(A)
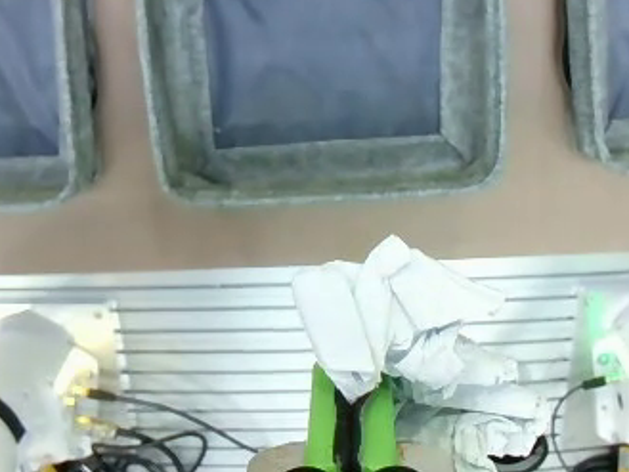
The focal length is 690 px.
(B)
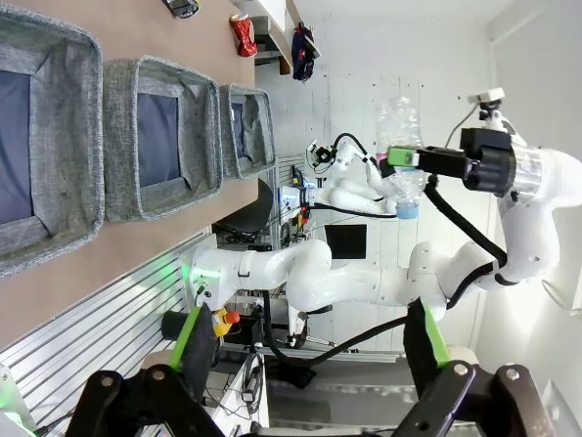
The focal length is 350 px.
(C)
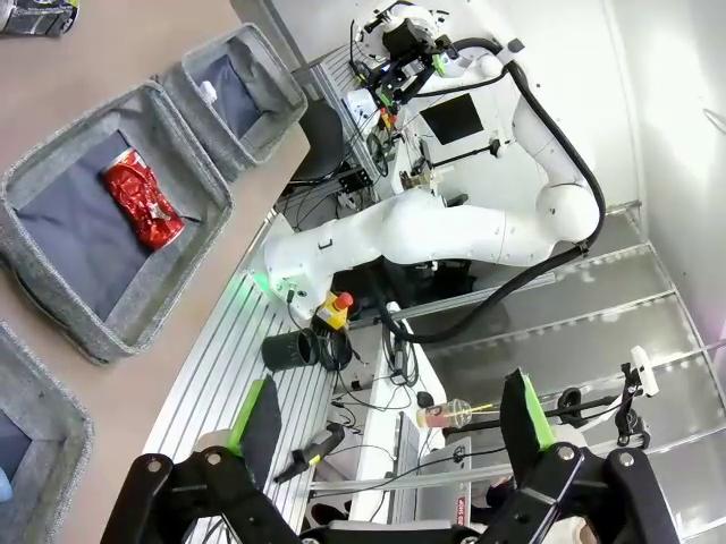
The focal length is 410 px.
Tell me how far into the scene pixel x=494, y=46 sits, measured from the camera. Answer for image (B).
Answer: 2.882 m
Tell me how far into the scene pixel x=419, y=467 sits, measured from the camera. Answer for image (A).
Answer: 0.116 m
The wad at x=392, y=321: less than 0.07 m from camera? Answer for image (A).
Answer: no
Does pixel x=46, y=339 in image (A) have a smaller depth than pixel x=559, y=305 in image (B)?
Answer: yes
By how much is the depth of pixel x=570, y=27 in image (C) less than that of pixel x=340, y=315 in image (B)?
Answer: 1.287 m
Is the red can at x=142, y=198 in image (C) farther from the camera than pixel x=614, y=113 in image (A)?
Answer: no
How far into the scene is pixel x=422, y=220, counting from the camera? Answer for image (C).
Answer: 0.779 m
